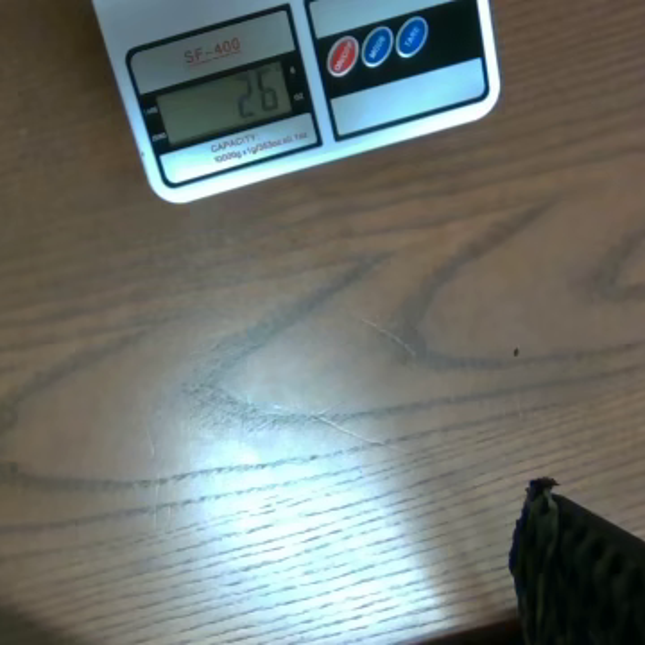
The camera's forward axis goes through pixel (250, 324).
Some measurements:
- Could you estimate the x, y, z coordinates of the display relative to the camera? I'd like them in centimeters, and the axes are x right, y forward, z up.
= (-0.4, 23.4, 9.0)
